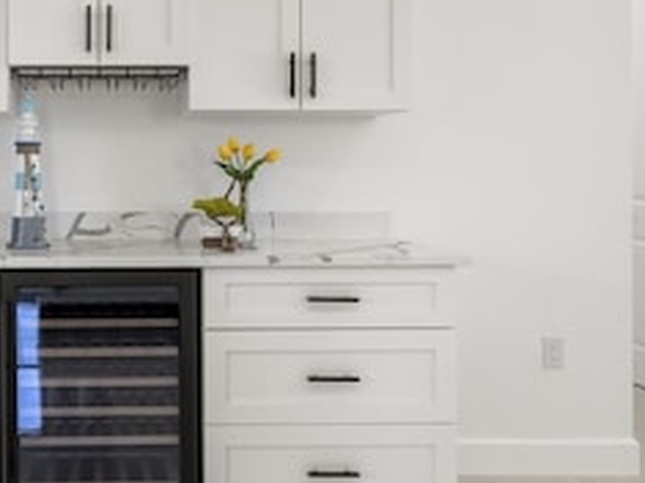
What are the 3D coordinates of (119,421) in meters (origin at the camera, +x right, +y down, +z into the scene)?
(-0.61, 0.54, 2.94)

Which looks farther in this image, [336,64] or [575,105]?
[575,105]

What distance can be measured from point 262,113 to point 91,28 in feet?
2.33

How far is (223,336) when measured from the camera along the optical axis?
3.01m

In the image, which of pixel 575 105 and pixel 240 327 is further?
pixel 575 105

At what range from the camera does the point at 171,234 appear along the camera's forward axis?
360 centimetres

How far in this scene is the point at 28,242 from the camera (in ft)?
10.1

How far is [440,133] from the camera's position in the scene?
388cm

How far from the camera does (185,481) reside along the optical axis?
2962 mm

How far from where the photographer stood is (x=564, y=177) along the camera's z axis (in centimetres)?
400

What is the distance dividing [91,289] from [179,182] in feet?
2.75

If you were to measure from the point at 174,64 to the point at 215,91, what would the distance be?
194 mm

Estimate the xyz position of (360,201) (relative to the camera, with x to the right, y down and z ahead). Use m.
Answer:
(0.13, -0.15, 3.82)

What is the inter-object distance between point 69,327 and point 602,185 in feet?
7.09

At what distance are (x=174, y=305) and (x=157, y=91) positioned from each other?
98cm

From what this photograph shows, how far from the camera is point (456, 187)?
3918mm

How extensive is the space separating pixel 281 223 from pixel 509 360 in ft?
3.34

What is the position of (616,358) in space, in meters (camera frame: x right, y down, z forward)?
(1.06, 0.42, 4.09)

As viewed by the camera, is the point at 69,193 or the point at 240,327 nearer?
the point at 240,327

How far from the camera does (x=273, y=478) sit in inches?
121

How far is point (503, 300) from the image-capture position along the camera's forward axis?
3997 mm
